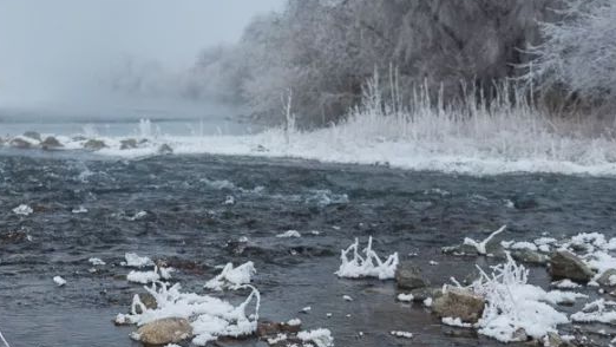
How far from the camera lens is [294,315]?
607 centimetres

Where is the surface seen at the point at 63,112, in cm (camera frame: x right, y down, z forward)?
(-1214, -301, 4045)

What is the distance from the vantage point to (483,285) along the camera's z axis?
250 inches

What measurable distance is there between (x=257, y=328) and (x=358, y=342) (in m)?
0.67

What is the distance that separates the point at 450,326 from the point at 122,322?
228cm

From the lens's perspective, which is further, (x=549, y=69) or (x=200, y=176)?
(x=549, y=69)

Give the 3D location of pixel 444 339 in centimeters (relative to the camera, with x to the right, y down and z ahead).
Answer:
(90, 110, 568)

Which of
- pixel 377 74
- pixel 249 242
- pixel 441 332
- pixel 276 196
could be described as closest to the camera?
pixel 441 332

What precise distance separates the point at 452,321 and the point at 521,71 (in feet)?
58.2

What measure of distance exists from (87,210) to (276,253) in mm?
3166

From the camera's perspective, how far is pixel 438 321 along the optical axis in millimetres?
6067

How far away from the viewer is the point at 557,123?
20.2 m

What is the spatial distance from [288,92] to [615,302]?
58.7 ft

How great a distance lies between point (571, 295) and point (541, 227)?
3.32 m

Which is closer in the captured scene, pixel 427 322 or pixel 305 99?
pixel 427 322

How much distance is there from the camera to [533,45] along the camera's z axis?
2215 cm

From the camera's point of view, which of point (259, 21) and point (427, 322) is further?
point (259, 21)

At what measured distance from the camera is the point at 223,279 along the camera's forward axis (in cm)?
676

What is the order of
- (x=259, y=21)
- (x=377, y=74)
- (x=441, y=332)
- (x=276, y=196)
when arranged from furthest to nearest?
(x=259, y=21)
(x=377, y=74)
(x=276, y=196)
(x=441, y=332)

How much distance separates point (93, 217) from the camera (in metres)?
9.71

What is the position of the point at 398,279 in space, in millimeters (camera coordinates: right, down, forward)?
(731, 866, 6972)

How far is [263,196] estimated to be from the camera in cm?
1187

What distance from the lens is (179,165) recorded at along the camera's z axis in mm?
15512
